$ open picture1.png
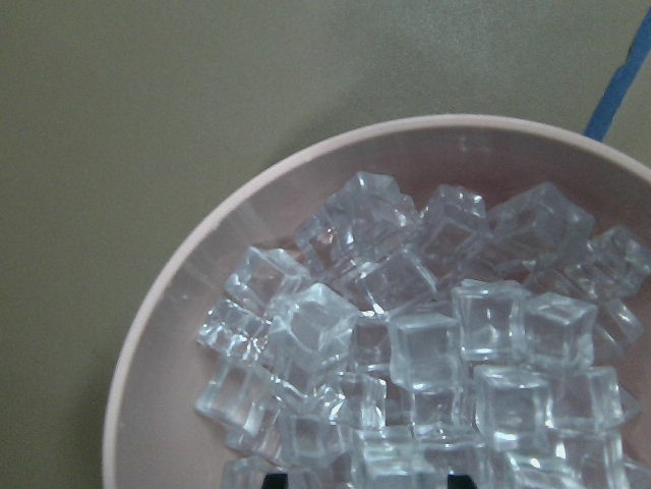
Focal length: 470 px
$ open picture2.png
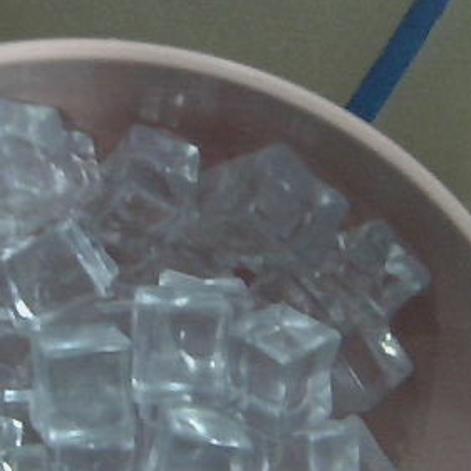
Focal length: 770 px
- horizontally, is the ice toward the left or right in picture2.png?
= left
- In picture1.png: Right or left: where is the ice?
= right
